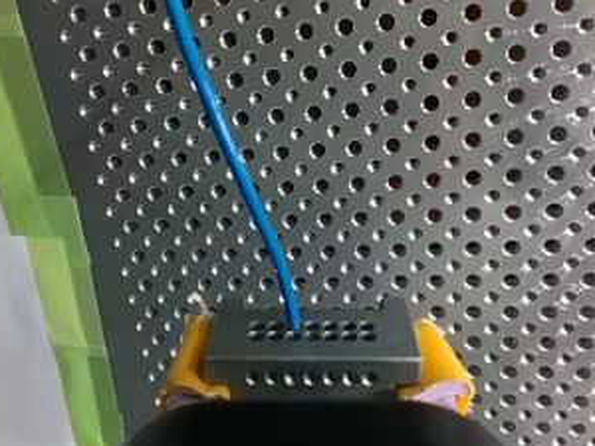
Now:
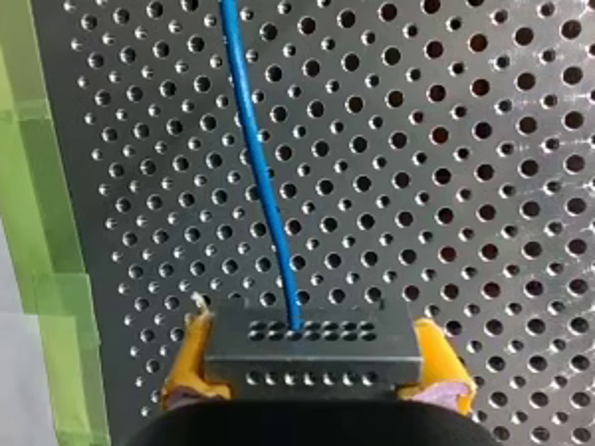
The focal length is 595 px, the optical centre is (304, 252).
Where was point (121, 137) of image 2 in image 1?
[101, 57]
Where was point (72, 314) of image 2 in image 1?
[60, 235]
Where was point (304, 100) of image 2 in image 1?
[293, 22]
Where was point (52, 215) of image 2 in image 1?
[32, 137]
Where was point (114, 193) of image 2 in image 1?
[96, 115]
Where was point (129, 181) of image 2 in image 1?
[112, 103]
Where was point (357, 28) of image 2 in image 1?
out of view
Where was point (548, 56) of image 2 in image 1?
out of view
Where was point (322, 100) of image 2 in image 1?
[312, 22]
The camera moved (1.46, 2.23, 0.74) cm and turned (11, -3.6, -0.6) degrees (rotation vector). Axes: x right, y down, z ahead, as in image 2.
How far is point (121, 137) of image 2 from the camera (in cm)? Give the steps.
In image 1: (101, 57)
Lens distortion: small
With the camera's turn undone = (101, 57) rotated by (-11, 3.6, 0.6) degrees = (151, 178)
Shift in y = 178 - 137 = 41 px
Pixels from centre = 178 - 252 = -74 px
Depth = (focal length × move down - pixels from centre × move ahead) / shift = (595 × 2.23 - (-74) × 0.74) / 41 = (1326.85 - (-54.76)) / 41 = 1381.61 / 41 = 33.7 cm
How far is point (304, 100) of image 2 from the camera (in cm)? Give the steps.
In image 1: (293, 22)
Lens distortion: small
With the camera's turn undone = (293, 22) rotated by (-11, 3.6, 0.6) degrees = (332, 146)
Shift in y = 146 - 100 = 46 px
Pixels from centre = 146 - 252 = -106 px
Depth = (focal length × move down - pixels from centre × move ahead) / shift = (595 × 2.23 - (-106) × 0.74) / 46 = (1326.85 - (-78.44)) / 46 = 1405.29 / 46 = 30.5 cm
